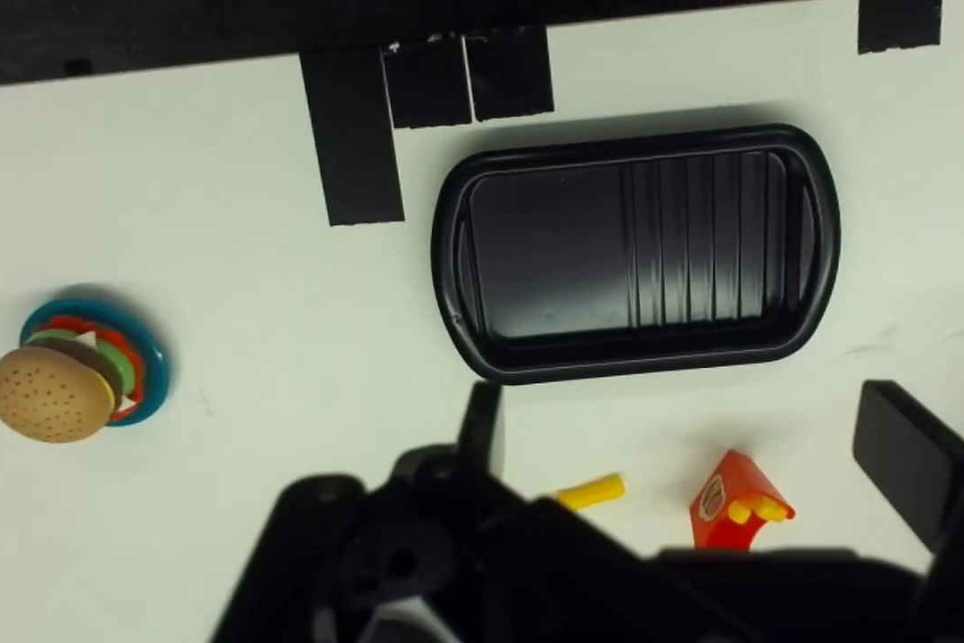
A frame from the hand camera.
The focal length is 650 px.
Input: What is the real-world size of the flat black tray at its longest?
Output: 0.263 meters
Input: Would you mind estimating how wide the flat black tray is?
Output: 0.154 meters
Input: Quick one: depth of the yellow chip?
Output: 0.502 meters
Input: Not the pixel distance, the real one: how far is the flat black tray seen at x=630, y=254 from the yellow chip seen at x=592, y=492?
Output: 0.187 meters
